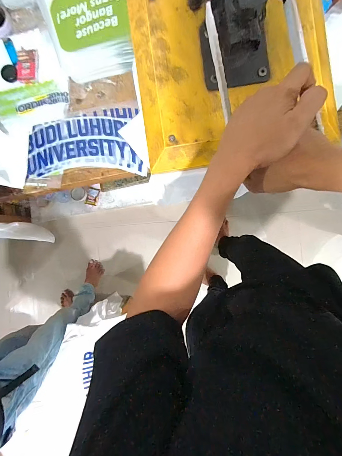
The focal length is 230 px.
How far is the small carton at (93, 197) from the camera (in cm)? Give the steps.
Opposite edges: (94, 187), (90, 205)
Physical size ≈ 11.1 cm
Apparent size = √((94 - 90)² + (205 - 187)²) = 18 px
Depth = focal length × physical size / apparent size = 230 × 11.1 / 18 = 141.8 cm
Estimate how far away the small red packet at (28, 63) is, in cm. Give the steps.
Opposite edges: (28, 49), (26, 83)
Physical size ≈ 9.7 cm
Apparent size = √((28 - 26)² + (83 - 49)²) = 34 px
Depth = focal length × physical size / apparent size = 230 × 9.7 / 34 = 65.6 cm
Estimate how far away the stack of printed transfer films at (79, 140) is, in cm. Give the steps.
Opposite edges: (27, 173), (147, 168)
Physical size ≈ 34.2 cm
Apparent size = √((147 - 27)² + (173 - 168)²) = 120 px
Depth = focal length × physical size / apparent size = 230 × 34.2 / 120 = 65.6 cm
